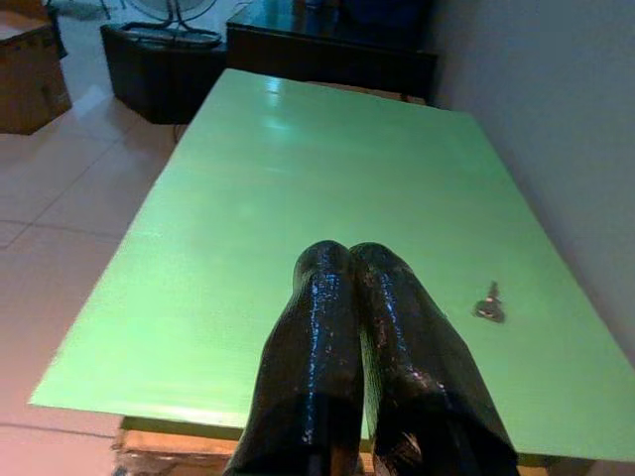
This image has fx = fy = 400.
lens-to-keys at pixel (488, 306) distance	360 mm
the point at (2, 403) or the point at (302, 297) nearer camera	the point at (302, 297)
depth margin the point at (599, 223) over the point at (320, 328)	342 mm
